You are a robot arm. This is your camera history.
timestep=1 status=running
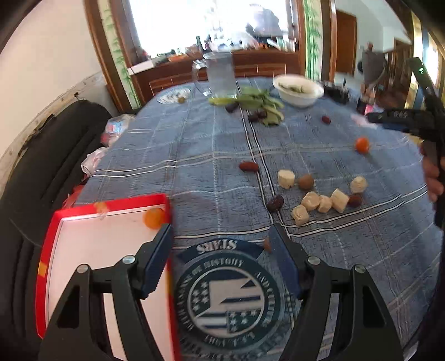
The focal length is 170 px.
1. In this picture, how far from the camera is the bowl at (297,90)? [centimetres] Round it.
39
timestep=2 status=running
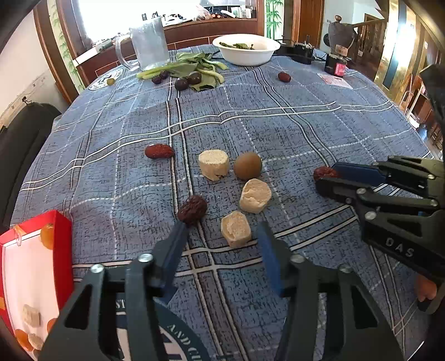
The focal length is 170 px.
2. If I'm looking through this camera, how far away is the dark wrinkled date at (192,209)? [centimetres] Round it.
13
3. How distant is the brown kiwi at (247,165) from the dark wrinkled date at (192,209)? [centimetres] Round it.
6
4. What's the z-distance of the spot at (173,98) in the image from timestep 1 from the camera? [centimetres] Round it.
52
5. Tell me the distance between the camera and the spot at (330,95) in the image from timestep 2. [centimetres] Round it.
23
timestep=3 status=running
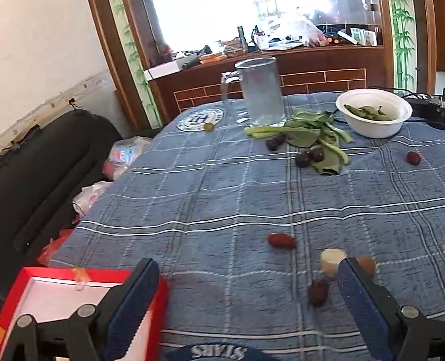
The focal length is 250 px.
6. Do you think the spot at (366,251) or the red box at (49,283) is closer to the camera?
spot at (366,251)
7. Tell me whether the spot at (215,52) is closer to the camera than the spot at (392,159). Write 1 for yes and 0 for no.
0
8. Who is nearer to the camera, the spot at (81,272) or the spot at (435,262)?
spot at (435,262)
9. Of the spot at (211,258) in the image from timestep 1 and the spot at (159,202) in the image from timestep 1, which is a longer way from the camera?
spot at (159,202) in the image from timestep 1
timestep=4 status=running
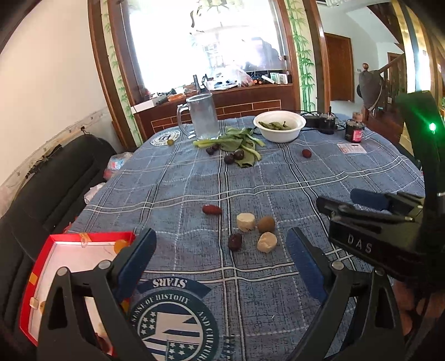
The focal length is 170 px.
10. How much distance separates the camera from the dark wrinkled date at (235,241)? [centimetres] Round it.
21
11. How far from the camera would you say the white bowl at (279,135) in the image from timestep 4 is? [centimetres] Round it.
40
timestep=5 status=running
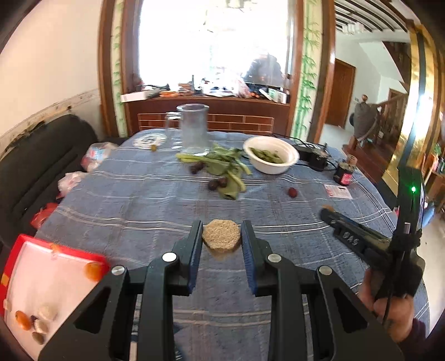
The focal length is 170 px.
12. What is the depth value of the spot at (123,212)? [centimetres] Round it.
30
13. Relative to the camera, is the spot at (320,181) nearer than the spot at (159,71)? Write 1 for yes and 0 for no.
1
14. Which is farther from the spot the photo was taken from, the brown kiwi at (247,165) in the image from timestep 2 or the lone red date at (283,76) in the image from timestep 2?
lone red date
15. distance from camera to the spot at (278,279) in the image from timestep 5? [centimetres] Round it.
6
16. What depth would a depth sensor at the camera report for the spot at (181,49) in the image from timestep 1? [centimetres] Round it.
96
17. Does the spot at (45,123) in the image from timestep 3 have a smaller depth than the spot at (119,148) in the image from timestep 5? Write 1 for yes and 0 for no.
0
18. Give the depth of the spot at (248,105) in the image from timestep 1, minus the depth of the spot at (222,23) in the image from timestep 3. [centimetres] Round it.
-72
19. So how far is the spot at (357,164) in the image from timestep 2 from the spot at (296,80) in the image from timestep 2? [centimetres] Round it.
23
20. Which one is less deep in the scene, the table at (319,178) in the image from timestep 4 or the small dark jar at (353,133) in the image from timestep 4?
table
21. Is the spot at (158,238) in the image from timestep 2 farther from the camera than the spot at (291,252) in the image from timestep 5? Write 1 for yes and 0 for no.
0
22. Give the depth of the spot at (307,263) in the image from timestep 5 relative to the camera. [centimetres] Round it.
23
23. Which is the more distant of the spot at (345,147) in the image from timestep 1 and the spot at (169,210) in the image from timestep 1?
spot at (345,147) in the image from timestep 1
